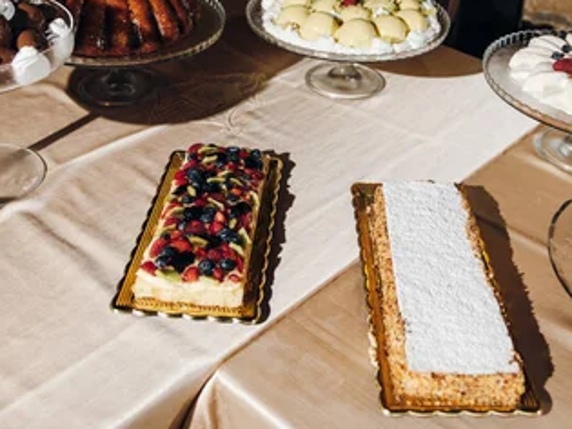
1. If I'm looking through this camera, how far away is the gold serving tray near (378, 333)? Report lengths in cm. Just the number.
114.3
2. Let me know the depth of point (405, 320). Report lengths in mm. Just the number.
1128
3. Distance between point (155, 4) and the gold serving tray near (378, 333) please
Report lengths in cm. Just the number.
70.7
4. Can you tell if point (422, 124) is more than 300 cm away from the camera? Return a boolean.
False
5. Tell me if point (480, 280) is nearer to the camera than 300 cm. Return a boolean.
True
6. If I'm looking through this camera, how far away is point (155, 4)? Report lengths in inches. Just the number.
63.7
